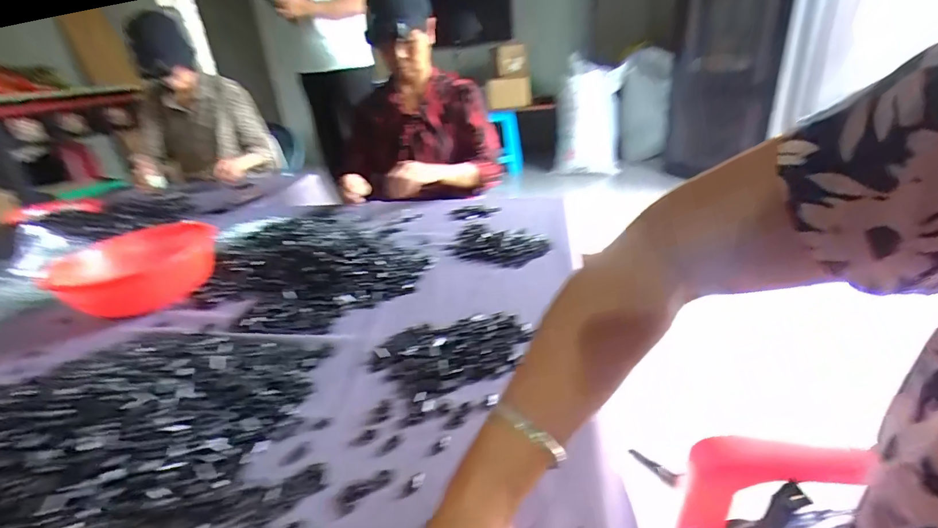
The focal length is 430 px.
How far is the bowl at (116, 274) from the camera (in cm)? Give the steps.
Edge pixels: (38, 285), (217, 233)
Physical span: about 31.5 cm
Span in the image = sqrt((217 - 38)^2 + (285 - 233)^2) = 186 px
Distance = focal length * physical span / span in the image = 430 * 31.5 / 186 = 72.8 cm
